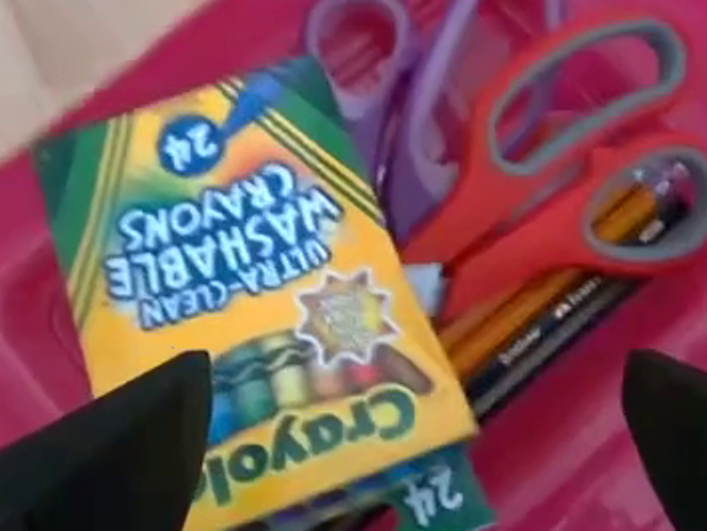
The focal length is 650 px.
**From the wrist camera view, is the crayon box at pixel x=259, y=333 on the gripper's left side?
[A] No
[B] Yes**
B

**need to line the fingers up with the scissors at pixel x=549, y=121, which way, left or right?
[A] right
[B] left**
A

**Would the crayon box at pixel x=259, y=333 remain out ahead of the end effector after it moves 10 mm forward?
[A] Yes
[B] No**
A

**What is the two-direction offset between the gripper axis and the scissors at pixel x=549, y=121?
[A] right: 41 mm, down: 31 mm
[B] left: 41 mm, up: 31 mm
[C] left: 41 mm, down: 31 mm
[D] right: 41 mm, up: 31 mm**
D

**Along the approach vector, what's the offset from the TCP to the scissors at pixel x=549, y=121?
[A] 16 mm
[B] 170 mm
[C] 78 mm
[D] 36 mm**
C

